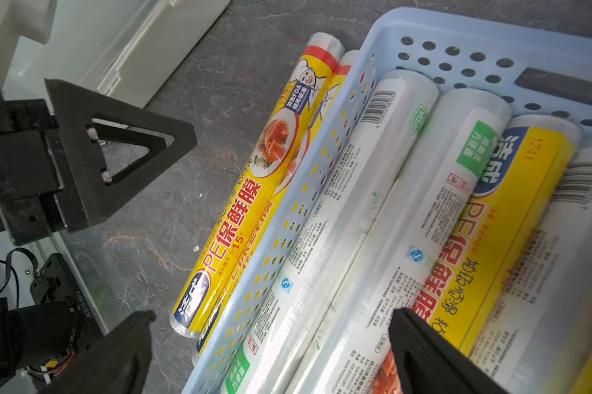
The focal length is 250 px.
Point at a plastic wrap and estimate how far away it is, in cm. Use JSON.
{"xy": [297, 106], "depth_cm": 23.8}
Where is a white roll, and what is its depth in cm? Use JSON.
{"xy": [393, 119], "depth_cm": 19.4}
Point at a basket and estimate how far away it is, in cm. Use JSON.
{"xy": [560, 75], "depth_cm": 14.6}
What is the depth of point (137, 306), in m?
0.308
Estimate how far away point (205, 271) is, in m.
0.235
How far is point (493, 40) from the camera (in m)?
0.151
